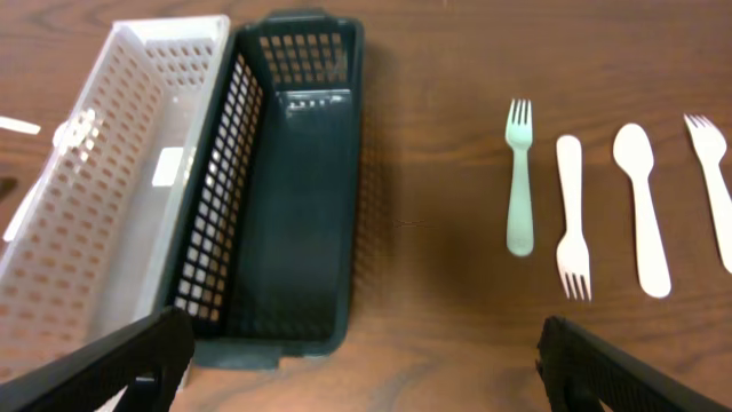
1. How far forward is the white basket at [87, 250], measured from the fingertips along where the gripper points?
approx. 205mm
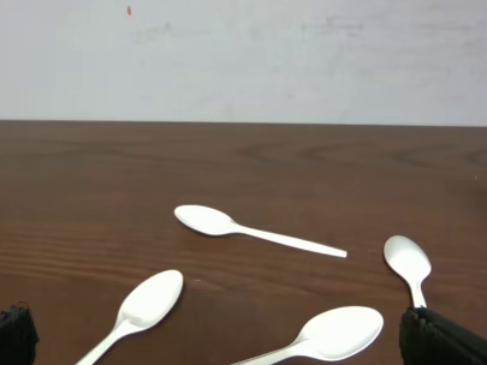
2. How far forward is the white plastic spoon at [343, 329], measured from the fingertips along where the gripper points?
approx. 133mm
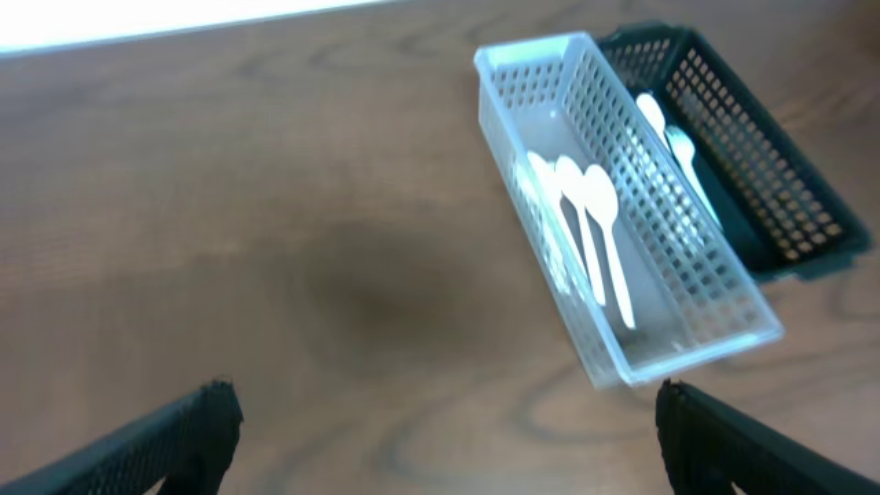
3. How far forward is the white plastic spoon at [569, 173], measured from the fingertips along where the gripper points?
approx. 387mm
